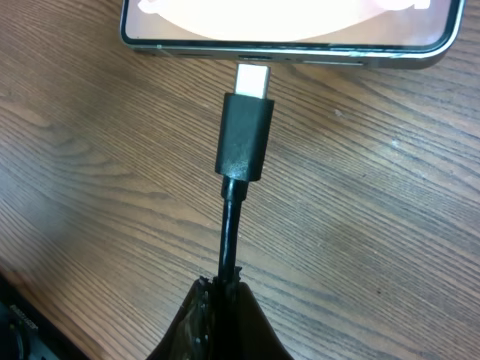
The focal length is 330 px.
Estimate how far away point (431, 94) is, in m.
0.24
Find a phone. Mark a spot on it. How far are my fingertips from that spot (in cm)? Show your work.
Where the fingertips would meet: pixel (228, 297), depth ~ 9.5 cm
Phone: pixel (357, 33), depth ~ 6.2 cm
Ahead = object depth - fingertip depth = 6.2 - 9.5 = -3.3 cm
Right of the fingertips ~ 2.5 cm
Down from the fingertips ~ -6.3 cm
Distance = sqrt(ahead**2 + right**2 + down**2) = sqrt((-3.3)**2 + 2.5**2 + (-6.3)**2) = 7.5 cm
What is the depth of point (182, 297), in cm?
31.2
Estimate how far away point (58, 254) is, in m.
0.38
